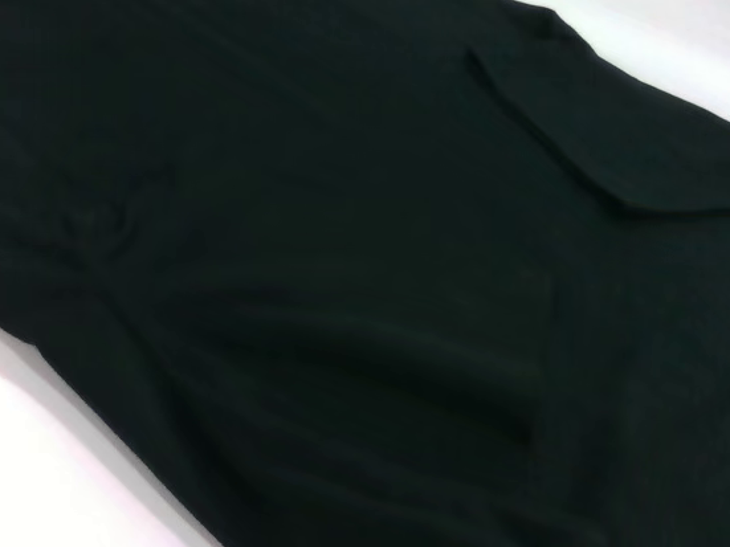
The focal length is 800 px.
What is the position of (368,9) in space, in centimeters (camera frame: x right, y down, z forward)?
(0.3, -17.7, 54.2)

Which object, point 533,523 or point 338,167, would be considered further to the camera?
point 338,167

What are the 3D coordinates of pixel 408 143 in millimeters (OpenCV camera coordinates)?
(23, -68, 420)

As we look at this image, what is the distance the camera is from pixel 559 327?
33.2 cm

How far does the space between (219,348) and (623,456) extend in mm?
145

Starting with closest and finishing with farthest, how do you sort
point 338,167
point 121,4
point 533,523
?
point 533,523 → point 338,167 → point 121,4

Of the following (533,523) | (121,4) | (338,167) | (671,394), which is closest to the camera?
(533,523)

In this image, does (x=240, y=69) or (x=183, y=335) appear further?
(x=240, y=69)

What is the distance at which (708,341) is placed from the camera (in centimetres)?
34.8

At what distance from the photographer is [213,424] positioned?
255 millimetres

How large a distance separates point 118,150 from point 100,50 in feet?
0.308

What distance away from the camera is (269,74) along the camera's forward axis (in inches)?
17.51

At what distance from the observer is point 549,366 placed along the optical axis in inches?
12.28

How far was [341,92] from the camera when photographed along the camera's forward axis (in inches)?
17.57

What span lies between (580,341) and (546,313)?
1.8 cm

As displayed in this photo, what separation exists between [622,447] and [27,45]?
1.117ft

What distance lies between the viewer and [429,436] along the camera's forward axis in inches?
10.71

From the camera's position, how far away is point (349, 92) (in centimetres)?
44.8

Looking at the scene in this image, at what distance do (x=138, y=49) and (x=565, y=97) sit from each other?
0.821ft

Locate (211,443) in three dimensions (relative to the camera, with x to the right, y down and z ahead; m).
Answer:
(-0.048, 0.053, 0.251)

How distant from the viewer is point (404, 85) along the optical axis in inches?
18.46

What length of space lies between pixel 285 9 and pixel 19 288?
29.9cm

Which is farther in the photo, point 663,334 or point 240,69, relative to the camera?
point 240,69
